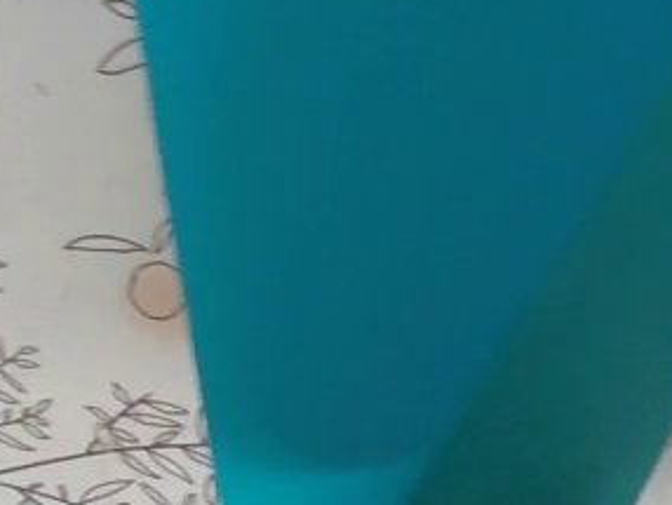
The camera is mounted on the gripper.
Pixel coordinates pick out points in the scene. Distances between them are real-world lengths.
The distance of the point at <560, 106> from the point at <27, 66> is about 70 mm.
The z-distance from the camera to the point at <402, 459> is 106 mm.
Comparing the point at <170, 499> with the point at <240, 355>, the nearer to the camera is the point at <240, 355>.
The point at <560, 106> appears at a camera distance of 91 mm.
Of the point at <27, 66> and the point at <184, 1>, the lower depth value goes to the point at <184, 1>.
